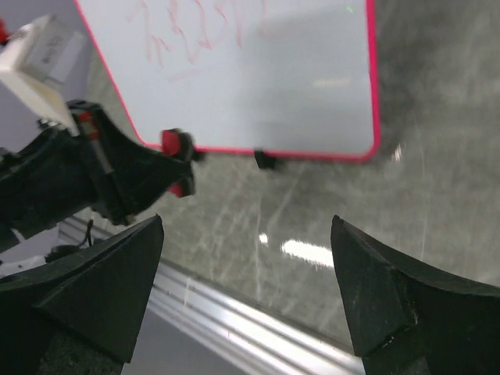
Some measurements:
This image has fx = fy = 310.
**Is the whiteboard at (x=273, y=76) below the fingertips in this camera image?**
no

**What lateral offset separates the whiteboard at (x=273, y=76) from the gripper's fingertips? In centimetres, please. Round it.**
right by 2

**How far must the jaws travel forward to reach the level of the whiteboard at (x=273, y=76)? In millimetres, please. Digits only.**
217

